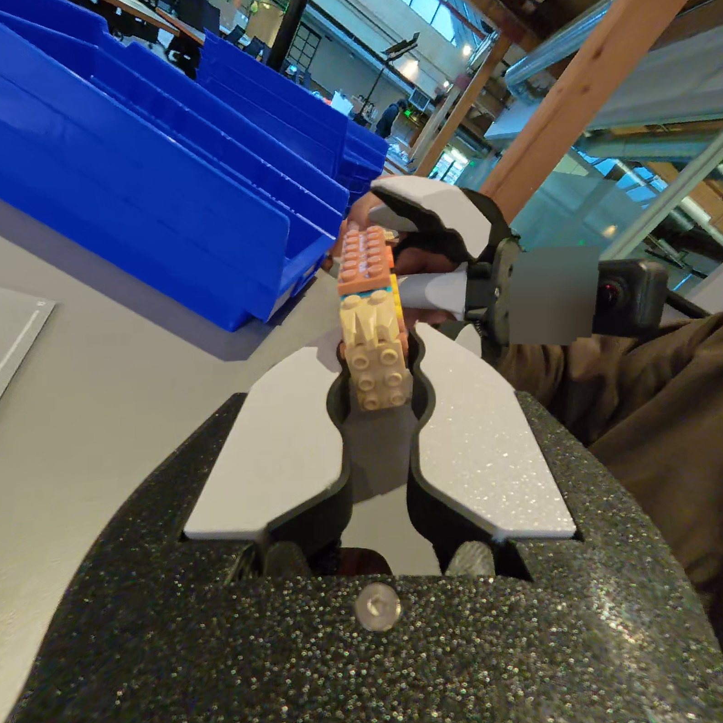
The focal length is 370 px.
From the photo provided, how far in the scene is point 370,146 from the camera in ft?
2.440

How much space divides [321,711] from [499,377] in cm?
7.7

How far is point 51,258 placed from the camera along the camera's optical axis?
0.793 feet

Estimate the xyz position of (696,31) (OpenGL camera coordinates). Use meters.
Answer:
(2.973, 2.920, -3.027)

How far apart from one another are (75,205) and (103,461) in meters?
0.178

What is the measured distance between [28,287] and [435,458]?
0.830ft

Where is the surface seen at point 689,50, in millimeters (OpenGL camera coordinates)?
(2832, 2674, -2944)

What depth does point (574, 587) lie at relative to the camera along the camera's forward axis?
5.4 cm

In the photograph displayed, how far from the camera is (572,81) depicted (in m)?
1.345

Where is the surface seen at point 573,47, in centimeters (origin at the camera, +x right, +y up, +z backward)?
(202.6, 298.8, -332.3)

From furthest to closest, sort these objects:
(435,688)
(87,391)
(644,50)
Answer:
1. (644,50)
2. (87,391)
3. (435,688)

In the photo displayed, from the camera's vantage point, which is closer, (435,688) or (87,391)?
(435,688)

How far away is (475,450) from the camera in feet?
0.251

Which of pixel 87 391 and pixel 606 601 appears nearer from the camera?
pixel 606 601

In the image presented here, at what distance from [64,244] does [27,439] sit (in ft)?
0.523

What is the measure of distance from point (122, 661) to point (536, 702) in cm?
4.9

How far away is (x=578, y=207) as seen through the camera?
389.7 centimetres

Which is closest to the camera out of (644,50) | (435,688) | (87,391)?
(435,688)

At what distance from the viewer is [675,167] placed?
3565 mm

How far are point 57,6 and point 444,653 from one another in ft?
1.665

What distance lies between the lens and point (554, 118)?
140.9 cm

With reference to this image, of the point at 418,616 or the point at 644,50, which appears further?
the point at 644,50

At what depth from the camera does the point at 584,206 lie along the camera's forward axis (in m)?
3.847
